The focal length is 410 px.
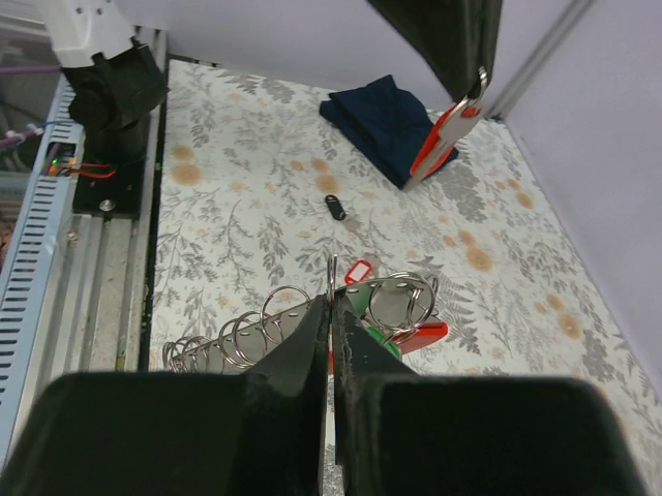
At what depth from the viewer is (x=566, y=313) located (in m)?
0.638

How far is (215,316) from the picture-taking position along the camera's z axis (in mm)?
445

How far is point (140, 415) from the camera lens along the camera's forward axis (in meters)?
0.032

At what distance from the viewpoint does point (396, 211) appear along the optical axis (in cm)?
63.5

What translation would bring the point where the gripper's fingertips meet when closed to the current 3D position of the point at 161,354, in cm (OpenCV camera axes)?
(-17.3, 8.4, 25.5)

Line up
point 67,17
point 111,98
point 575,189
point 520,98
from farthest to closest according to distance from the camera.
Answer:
point 520,98, point 575,189, point 111,98, point 67,17

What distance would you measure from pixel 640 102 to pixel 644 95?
0.038ft

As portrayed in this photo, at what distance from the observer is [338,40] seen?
0.753 m

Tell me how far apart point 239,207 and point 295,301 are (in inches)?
5.94

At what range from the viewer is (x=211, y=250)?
19.24 inches

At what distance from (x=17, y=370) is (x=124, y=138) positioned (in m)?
0.266

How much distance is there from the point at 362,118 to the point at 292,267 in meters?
0.317

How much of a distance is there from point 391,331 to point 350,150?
0.564 metres

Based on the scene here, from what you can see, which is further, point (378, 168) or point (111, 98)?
point (378, 168)

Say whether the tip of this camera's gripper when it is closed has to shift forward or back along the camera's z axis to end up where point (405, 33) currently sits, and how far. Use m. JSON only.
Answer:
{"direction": "forward", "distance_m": 0.027}

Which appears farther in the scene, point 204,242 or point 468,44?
point 204,242

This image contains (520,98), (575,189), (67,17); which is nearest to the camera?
(67,17)

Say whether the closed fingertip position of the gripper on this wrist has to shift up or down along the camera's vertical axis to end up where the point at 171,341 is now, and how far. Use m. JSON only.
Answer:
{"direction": "down", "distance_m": 0.073}

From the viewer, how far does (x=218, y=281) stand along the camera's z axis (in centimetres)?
47.0

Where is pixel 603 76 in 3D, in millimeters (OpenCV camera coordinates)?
(486, -318, 723)

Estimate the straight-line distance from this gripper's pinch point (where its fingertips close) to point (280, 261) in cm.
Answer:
37.0

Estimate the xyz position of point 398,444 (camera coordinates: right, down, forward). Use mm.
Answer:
(5, 15, 31)

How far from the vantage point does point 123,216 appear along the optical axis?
47.1 centimetres

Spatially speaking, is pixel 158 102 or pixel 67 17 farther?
pixel 158 102

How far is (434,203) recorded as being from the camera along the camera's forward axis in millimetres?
676

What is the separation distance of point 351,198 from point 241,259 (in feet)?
0.671

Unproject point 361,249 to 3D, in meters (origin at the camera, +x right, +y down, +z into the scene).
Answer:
(0.038, -0.004, 0.568)
